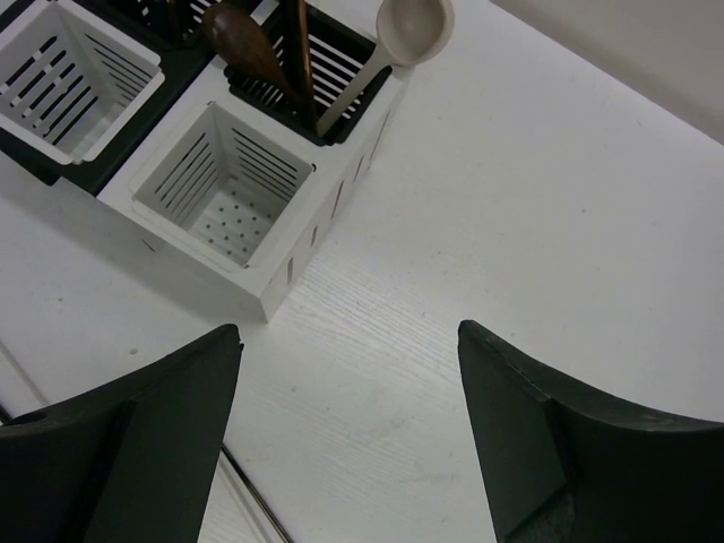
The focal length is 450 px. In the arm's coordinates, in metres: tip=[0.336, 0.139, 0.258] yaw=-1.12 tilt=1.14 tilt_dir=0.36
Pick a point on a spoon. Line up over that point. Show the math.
Spoon: pixel (234, 34)
Where the gripper would land: (306, 369)
Gap right in the picture ≈ -0.056 m
Gap up in the picture ≈ 0.184 m
Picture right, in the arm's axes = (cos(yaw), sin(yaw)) = (cos(-1.12), sin(-1.12)) = (0.436, -0.900)
Picture up, in the arm's axes = (-sin(yaw), cos(yaw)) = (0.900, 0.436)
Move = gap right × picture right + gap up × picture up = -0.056 × (0.436, -0.900) + 0.184 × (0.900, 0.436) = (0.141, 0.131) m
New position = tip + move = (0.336, 0.139) + (0.141, 0.131) = (0.477, 0.270) m
Distance to move = √(0.141² + 0.131²) = 0.192 m
Lined up to begin with (within 0.02 m)? 0.192 ≥ 0.02, so no
